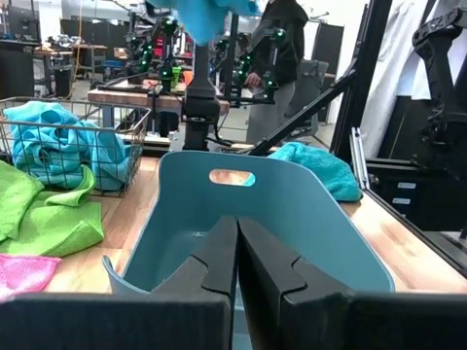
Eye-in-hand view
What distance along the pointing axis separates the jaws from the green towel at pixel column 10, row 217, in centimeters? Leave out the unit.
27.0

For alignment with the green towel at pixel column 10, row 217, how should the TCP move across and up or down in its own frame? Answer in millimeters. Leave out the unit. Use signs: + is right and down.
[-274, 134]

